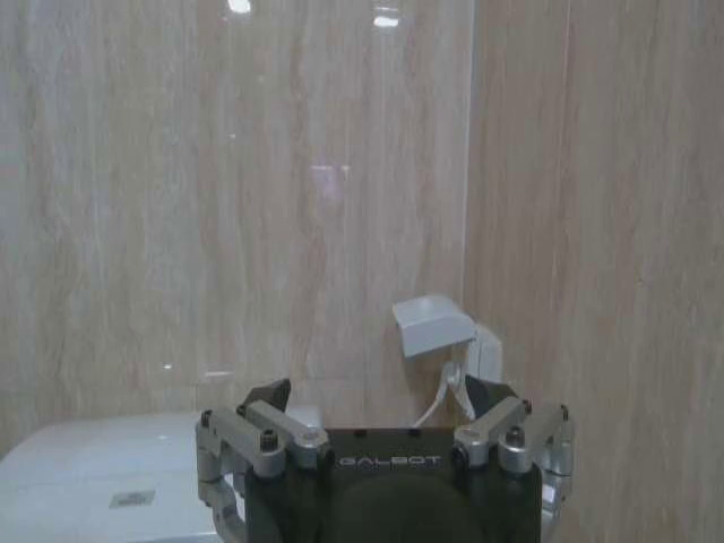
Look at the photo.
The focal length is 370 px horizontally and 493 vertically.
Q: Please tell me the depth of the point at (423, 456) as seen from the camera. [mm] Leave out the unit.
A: 135
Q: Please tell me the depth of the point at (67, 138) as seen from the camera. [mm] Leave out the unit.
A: 561
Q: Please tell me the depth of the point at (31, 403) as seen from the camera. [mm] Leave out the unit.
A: 594
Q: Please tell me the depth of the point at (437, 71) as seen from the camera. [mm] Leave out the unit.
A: 621
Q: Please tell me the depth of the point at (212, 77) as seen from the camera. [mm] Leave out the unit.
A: 577
